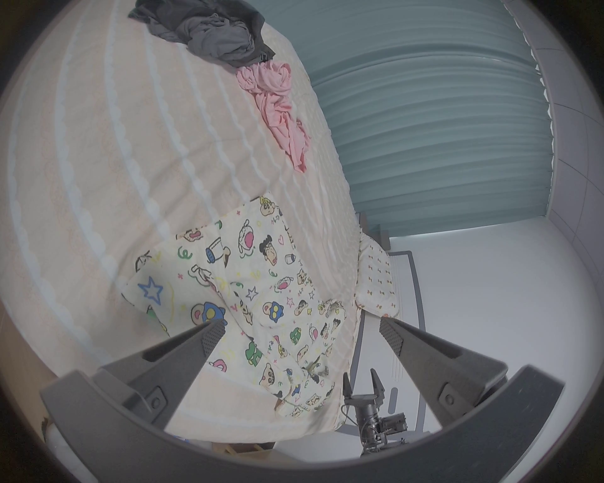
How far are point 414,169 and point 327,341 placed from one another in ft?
4.982

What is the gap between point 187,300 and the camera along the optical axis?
0.159 metres

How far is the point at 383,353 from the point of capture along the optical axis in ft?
2.766

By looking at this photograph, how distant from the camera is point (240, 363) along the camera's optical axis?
0.725 feet

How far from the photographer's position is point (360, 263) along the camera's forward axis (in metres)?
1.123

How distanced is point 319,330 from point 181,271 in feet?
1.386

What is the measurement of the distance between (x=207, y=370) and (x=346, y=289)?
0.722 metres

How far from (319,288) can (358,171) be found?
127.9cm

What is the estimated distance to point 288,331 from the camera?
346 millimetres

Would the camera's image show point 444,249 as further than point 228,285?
Yes

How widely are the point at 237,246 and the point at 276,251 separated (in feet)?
0.336

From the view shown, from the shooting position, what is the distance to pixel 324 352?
47.2cm

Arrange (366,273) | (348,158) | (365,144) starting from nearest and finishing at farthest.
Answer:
(366,273) < (365,144) < (348,158)

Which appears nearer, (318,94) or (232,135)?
(232,135)

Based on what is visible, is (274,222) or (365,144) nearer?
(274,222)

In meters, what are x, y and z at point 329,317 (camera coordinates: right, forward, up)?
(0.095, 0.516, -0.254)

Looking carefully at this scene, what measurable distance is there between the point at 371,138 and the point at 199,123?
1.404m

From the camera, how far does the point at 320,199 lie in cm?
59.4

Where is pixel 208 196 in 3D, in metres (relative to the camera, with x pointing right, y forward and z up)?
(-0.141, 0.223, 0.070)

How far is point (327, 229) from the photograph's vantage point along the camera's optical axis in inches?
25.97

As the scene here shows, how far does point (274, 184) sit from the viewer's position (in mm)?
373

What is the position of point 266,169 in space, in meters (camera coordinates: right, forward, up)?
(-0.081, 0.355, 0.167)

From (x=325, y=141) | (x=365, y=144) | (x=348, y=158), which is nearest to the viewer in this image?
(x=325, y=141)
